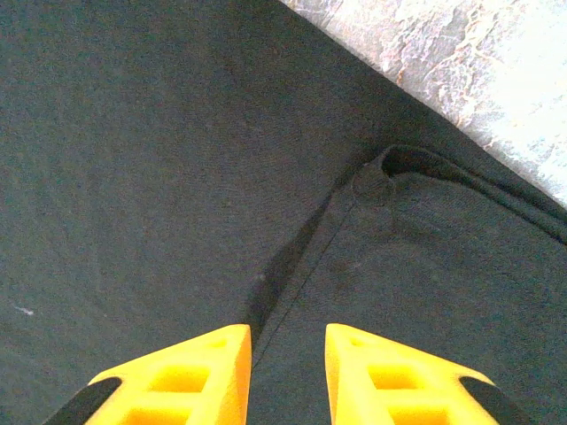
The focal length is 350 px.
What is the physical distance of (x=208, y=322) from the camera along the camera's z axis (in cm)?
20.3

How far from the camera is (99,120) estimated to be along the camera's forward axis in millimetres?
172

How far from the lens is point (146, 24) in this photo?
143mm

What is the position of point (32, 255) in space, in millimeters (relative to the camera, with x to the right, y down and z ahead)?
(-182, 33, 244)

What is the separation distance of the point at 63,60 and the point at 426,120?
0.552 ft

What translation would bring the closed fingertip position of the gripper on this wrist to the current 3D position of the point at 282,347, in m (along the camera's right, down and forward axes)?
(-0.003, 0.040, 0.095)

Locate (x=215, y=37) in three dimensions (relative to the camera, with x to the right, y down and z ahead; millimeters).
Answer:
(-28, -67, 134)

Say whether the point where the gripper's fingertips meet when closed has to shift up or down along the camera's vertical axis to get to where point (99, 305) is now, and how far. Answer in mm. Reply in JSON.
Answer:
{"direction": "down", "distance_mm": 31}

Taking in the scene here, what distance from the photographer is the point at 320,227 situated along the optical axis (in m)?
0.150

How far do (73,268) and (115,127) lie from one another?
0.118 metres

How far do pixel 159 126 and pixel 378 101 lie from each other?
9.9 cm

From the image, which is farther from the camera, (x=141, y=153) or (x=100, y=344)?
(x=100, y=344)

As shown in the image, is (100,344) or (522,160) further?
(100,344)

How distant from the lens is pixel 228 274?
0.182 m

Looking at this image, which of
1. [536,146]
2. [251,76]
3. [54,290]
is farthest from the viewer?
[54,290]

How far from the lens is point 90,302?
241 mm

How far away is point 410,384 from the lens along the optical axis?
7.1cm

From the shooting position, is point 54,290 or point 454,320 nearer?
point 454,320

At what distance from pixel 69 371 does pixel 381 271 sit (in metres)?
0.295

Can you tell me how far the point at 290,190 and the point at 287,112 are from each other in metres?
0.033

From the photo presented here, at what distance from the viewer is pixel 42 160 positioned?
0.657ft

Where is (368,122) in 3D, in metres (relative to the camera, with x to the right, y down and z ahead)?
(0.029, -0.032, 0.126)

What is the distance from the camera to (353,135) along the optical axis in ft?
0.425

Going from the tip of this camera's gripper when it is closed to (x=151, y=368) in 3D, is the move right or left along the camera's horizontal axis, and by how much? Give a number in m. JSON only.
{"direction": "left", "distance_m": 0.027}

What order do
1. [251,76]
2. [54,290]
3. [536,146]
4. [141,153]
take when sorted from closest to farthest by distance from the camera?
[536,146] → [251,76] → [141,153] → [54,290]

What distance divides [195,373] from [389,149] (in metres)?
0.097

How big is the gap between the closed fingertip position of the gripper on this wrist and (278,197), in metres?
0.071
